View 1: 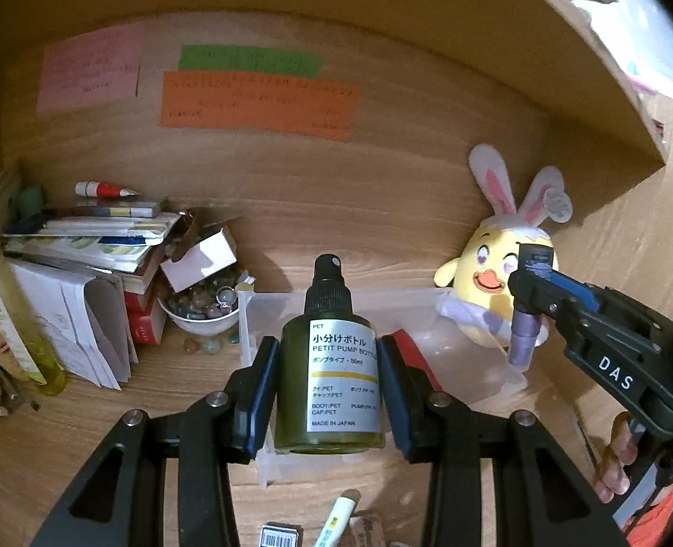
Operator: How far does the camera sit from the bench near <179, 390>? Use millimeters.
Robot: 237 mm
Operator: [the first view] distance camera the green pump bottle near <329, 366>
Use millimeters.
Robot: 94 mm
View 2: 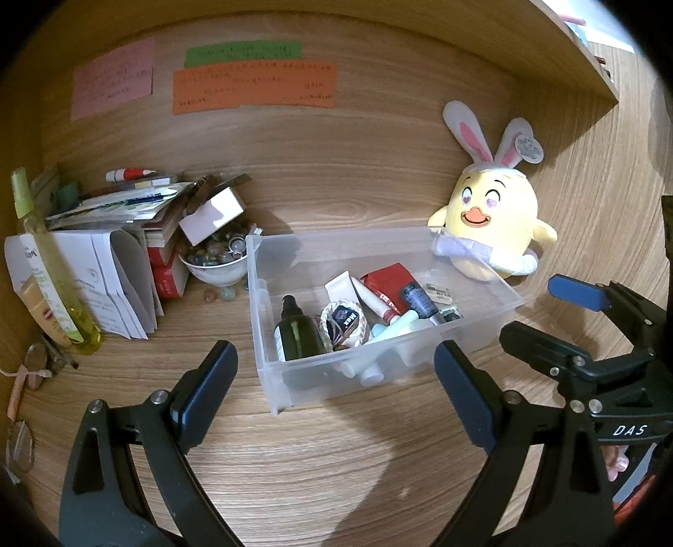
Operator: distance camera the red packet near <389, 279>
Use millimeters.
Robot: 302 mm
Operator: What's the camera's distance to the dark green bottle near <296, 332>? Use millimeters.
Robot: 208 mm
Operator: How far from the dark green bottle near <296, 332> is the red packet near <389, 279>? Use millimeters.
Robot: 140 mm
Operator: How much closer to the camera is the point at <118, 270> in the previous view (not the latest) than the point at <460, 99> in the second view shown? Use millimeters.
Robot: 131 mm
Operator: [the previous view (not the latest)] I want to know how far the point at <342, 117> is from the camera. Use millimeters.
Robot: 280 mm
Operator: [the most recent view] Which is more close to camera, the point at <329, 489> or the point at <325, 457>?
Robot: the point at <329, 489>
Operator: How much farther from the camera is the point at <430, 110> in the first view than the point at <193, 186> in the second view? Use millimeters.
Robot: 44 mm
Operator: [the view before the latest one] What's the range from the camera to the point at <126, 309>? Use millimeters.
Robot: 224 mm
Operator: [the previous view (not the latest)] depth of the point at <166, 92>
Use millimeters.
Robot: 213 mm
